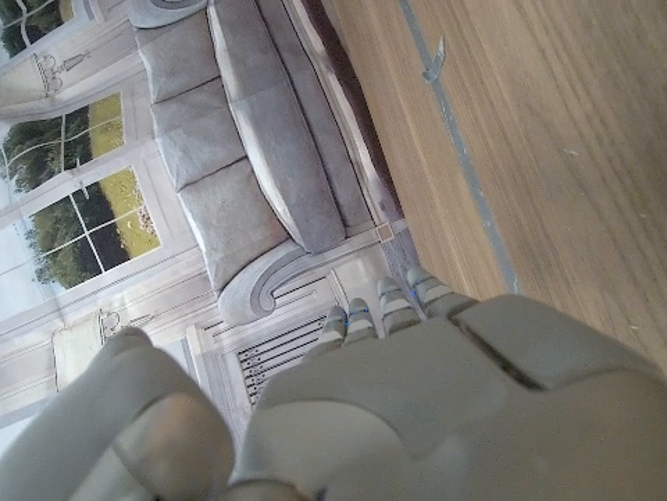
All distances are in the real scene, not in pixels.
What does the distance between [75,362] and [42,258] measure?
196mm

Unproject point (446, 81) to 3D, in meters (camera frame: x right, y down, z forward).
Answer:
(0.090, -0.124, 0.261)

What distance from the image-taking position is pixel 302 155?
55.7cm

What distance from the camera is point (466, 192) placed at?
28.1 centimetres

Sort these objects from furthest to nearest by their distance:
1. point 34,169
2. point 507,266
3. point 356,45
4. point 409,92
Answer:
1. point 34,169
2. point 356,45
3. point 409,92
4. point 507,266

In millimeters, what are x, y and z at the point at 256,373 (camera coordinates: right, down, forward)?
(-131, 191, 501)

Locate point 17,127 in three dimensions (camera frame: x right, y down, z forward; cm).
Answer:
(-64.6, -23.0, 59.8)

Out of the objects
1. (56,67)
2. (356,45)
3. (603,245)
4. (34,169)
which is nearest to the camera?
(603,245)

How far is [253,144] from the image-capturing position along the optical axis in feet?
1.82

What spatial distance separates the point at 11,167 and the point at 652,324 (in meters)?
0.91

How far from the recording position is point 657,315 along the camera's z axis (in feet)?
0.45

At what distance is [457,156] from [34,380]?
2.538ft

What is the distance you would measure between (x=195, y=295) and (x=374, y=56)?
0.45m

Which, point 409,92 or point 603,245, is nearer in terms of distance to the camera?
point 603,245

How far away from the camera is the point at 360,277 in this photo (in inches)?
20.58

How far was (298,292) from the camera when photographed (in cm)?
52.4

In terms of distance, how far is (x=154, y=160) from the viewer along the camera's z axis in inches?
21.94

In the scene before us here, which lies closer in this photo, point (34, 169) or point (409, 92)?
point (409, 92)

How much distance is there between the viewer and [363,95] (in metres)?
0.57

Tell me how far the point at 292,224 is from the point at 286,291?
10.9 centimetres

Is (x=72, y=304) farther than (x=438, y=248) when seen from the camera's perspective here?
Yes

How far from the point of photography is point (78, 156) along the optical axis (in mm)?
567

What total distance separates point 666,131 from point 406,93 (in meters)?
0.28
